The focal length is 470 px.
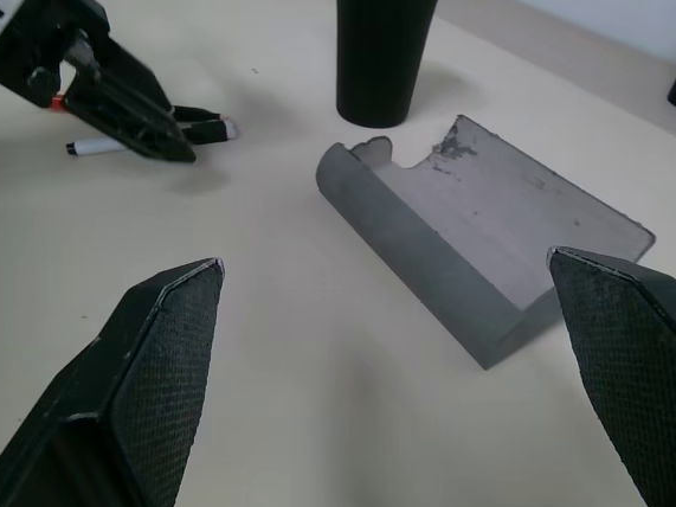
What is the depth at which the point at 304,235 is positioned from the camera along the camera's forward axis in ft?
0.85

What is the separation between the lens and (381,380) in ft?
0.63

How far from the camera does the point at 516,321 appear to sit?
7.67 inches

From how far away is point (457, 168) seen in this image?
12.62 inches

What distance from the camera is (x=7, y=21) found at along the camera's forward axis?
0.21m

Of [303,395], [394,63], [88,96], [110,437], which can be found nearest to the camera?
[110,437]

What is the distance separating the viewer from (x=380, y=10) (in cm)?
29.8

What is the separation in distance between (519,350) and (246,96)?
0.29 metres

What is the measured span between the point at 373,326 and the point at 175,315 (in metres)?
0.15

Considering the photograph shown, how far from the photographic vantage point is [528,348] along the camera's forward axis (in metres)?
0.21

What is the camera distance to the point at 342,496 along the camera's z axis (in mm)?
156

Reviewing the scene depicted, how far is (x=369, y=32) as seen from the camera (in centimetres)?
31.2

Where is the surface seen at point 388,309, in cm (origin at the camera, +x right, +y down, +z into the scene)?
(2.4, 2.7, 22.4)

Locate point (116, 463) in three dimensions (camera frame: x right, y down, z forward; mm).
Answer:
(-28, 26, 59)

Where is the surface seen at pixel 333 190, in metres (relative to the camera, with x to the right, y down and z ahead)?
(-0.003, -0.037, 0.272)

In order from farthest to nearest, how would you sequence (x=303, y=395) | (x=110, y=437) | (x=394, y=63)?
(x=394, y=63) > (x=303, y=395) > (x=110, y=437)

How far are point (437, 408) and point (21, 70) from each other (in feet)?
0.83

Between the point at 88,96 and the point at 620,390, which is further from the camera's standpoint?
the point at 88,96

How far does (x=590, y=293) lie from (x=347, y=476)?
0.366 ft

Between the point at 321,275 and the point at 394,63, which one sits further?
the point at 394,63

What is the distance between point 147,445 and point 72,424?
0.01 m

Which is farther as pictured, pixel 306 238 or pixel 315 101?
pixel 315 101

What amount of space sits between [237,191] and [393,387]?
156 mm
